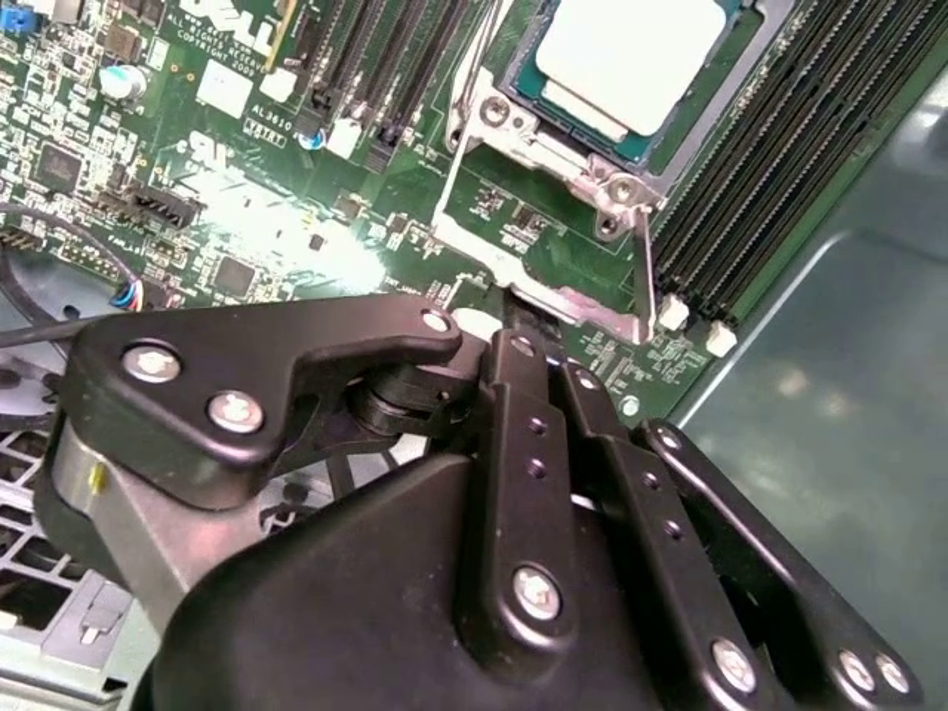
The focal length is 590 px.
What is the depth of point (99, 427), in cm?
6.6
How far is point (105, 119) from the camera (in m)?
0.17
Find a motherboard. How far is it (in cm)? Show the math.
Location: (627, 163)
Edge pixels: (46, 212), (827, 212)
Apparent size = 827 - 46 = 781 px
Actual size ≈ 25.2 cm
Depth = focal length · actual size / apparent size = 590 · 25.2 / 781 = 19.0 cm
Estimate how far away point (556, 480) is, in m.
0.08
